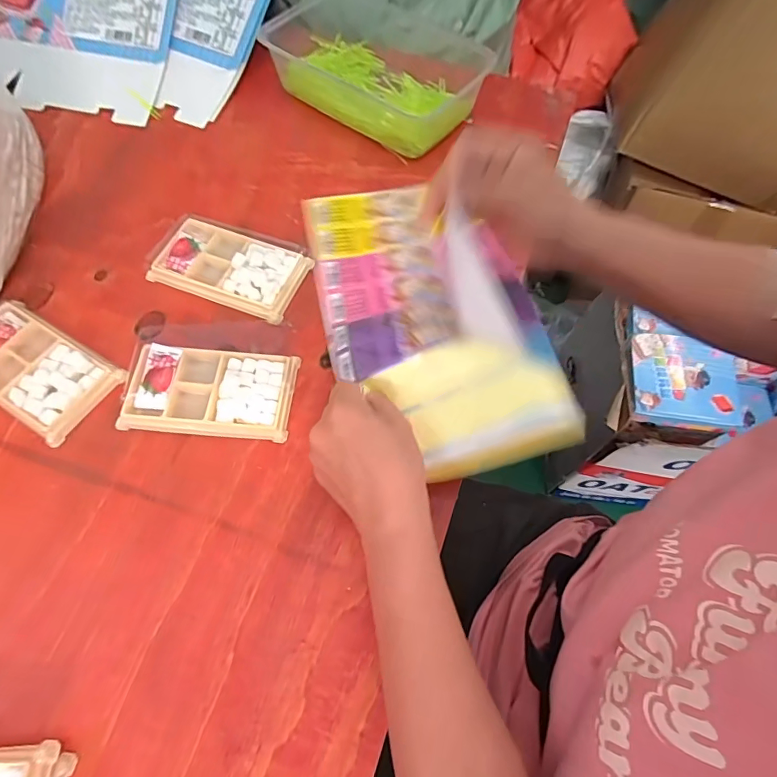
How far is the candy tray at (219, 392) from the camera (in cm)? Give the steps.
Edges: (126, 383), (292, 401)
True size ≈ 14.1 cm
Apparent size = √((292 − 126)² + (401 − 383)²) = 167 px
Focal length ≈ 450 px
Depth = focal length × true size / apparent size = 450 × 14.1 / 167 = 38.0 cm
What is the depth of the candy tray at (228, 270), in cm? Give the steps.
Edges: (162, 244), (297, 291)
True size ≈ 13.7 cm
Apparent size = √((297 − 162)² + (291 − 244)²) = 143 px
Depth = focal length × true size / apparent size = 450 × 13.7 / 143 = 43.1 cm
